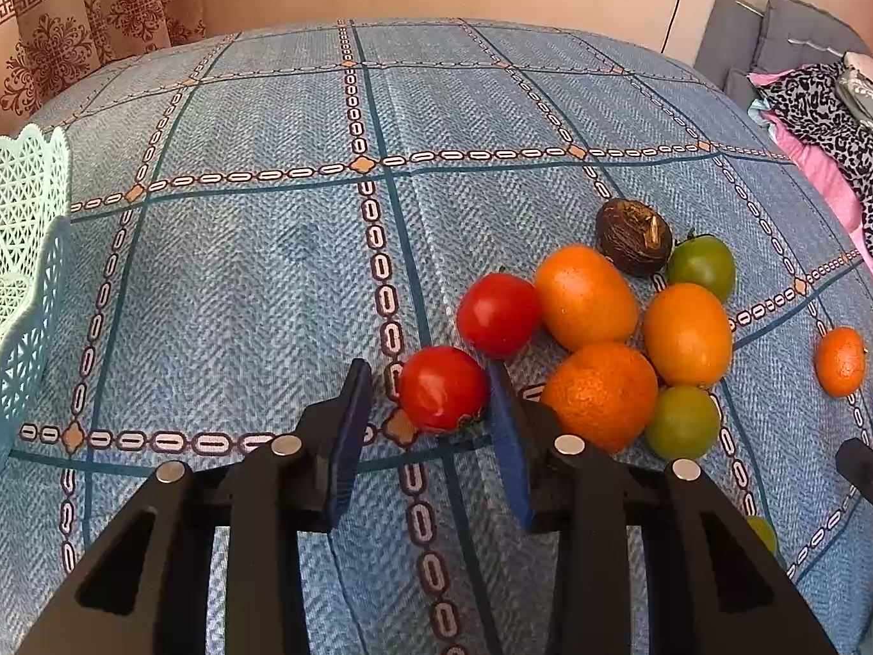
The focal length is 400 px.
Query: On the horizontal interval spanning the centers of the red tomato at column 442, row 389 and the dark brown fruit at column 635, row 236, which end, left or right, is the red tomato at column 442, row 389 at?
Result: Left
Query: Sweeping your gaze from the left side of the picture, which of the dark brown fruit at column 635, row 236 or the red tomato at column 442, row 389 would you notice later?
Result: The dark brown fruit
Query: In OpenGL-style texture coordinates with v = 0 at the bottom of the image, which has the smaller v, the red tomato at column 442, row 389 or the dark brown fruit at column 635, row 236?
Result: The red tomato
